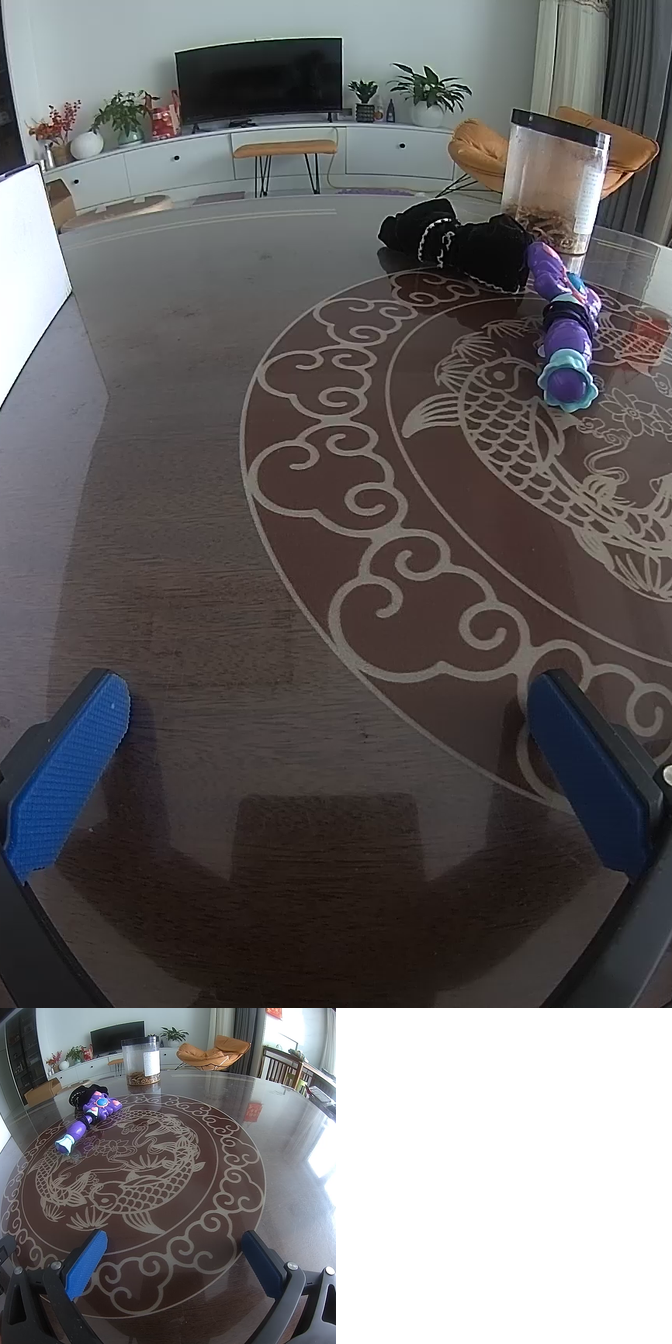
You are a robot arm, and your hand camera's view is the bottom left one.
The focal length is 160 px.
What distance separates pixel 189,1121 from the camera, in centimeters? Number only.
21.3
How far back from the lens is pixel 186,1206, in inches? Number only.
5.1
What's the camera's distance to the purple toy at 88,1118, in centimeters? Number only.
19.6
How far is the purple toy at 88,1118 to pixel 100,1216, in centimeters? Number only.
14.9
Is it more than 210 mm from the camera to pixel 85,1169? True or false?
False
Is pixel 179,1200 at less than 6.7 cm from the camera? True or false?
False
